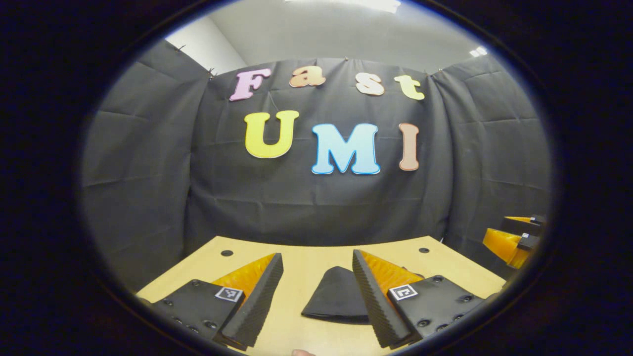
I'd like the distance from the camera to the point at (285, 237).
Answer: 0.686m
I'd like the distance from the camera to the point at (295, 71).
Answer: 0.650m
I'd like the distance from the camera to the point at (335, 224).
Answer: 0.675m
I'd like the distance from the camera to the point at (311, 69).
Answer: 0.646m
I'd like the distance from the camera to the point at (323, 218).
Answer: 0.676m
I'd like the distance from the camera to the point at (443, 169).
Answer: 0.639m
